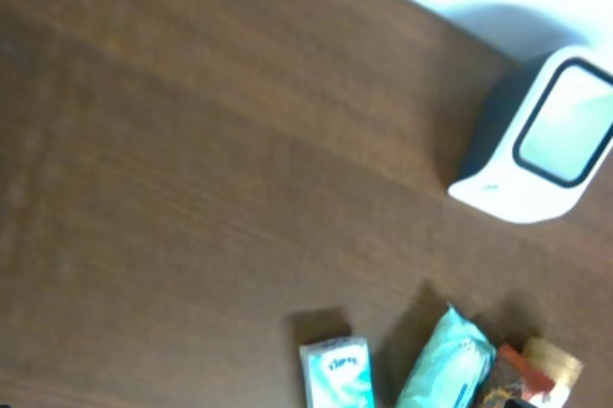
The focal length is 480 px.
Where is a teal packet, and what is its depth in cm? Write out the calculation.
Location: (454, 364)
Edge pixels: (412, 373), (469, 404)
Size in the image = √((469 - 412)² + (404 - 373)²) = 65 px
Real size ≈ 5.2 cm
Distance = focal length × real size / size in the image = 480 × 5.2 / 65 = 38.4 cm
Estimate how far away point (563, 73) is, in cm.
35.2
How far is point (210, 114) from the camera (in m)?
0.38
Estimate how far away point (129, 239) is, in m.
0.37
